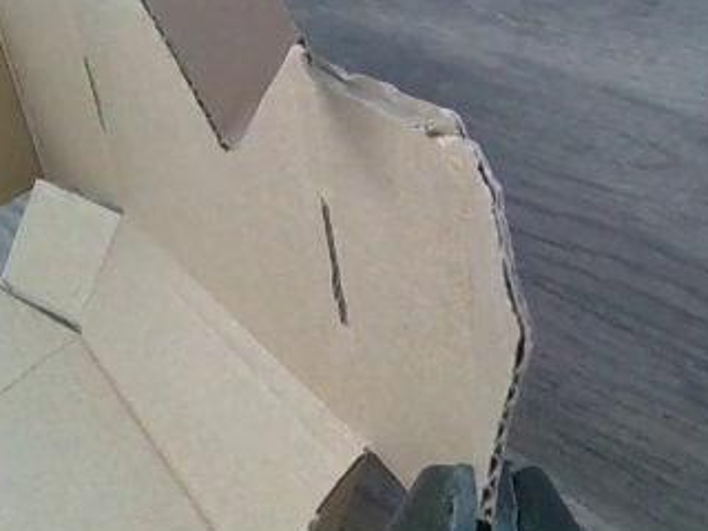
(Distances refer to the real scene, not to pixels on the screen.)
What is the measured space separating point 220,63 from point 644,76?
0.249 meters

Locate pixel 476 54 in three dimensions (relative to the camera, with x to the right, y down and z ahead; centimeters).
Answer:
(5.6, -9.7, 38.9)

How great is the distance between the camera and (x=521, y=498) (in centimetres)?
8.4

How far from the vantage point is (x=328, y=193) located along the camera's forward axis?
15.6 cm

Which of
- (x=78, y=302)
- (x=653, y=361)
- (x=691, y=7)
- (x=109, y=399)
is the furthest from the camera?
(x=691, y=7)

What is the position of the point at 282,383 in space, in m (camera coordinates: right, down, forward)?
(-0.017, 0.029, 0.217)

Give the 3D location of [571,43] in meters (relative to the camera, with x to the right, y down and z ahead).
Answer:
(0.097, -0.100, 0.374)

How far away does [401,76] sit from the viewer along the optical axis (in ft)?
1.296

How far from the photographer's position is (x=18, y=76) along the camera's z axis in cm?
31.9

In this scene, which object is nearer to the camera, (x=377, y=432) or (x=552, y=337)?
(x=377, y=432)

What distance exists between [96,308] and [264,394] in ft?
0.337

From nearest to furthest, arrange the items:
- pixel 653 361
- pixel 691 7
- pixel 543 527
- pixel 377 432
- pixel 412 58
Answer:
pixel 543 527 < pixel 377 432 < pixel 653 361 < pixel 691 7 < pixel 412 58

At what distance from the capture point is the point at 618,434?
24.7 cm

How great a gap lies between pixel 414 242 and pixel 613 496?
138mm

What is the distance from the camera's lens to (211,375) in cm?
24.3

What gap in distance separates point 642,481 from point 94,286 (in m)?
0.189

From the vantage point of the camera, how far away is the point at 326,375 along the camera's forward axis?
19.3cm

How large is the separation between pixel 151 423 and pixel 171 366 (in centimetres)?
1.8

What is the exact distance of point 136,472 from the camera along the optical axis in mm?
255

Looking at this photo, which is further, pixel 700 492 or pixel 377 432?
pixel 700 492

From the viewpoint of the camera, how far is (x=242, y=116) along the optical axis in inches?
5.96

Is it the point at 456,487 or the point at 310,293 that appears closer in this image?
the point at 456,487

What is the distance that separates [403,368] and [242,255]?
7.1cm
